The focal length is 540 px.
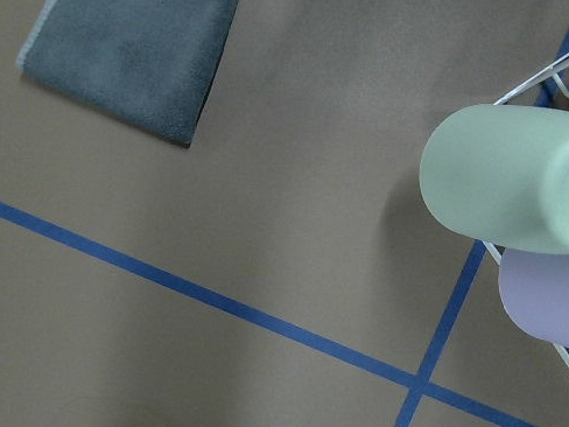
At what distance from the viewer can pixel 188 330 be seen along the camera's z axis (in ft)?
1.24

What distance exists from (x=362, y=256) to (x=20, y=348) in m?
0.25

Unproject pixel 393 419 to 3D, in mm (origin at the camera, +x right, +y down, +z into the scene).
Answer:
(77, 145, 371)

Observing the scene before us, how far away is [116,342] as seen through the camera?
380 millimetres

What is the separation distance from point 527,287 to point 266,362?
18.3 cm

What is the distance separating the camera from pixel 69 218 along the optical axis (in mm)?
383

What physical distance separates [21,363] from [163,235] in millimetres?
134

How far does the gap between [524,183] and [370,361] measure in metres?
0.19

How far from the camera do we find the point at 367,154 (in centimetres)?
37.5

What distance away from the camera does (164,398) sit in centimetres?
37.8

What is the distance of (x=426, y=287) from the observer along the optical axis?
372 mm

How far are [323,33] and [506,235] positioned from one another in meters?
0.20

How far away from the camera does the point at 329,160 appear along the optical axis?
0.38 metres

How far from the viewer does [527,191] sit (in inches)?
8.69

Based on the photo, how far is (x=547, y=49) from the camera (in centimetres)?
37.0

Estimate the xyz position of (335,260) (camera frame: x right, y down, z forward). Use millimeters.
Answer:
(35, 33, 375)

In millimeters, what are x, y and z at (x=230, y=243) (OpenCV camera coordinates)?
(-38, 21, 378)

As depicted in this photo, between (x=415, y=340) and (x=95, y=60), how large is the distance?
0.952ft
